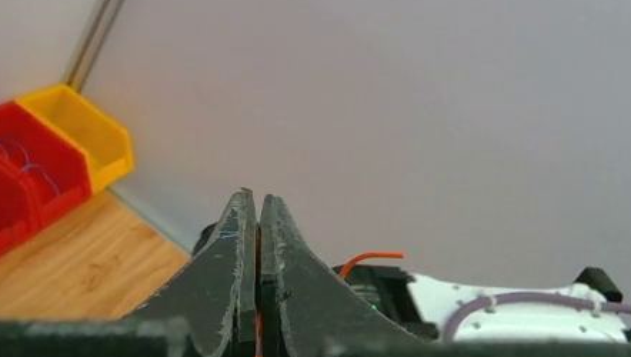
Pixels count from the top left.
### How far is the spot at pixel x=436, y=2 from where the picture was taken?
81.9 cm

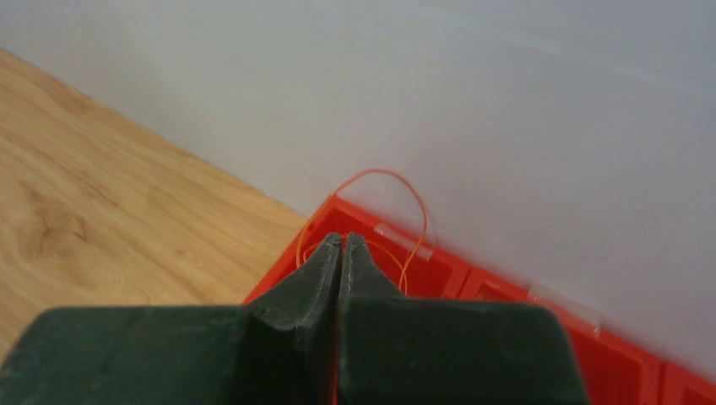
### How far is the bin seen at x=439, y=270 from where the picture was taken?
25.8 cm

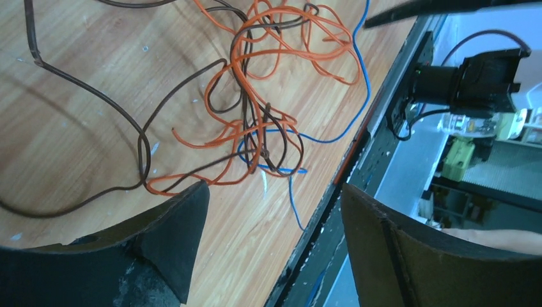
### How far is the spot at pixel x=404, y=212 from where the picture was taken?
69.8 cm

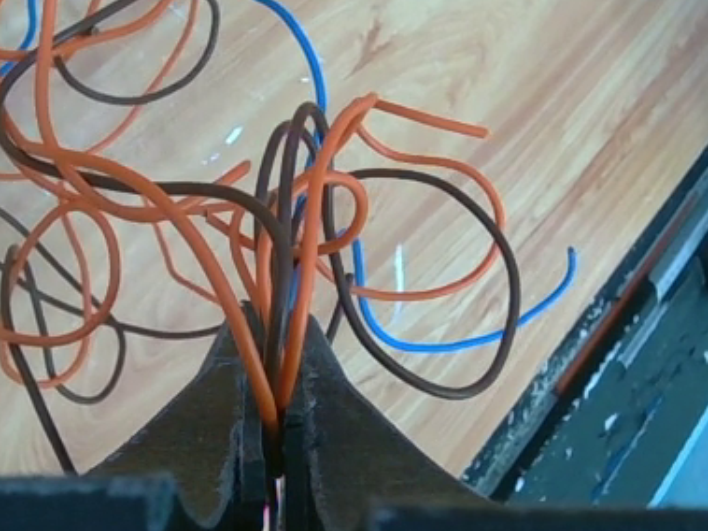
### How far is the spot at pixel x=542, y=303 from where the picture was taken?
42.7 cm

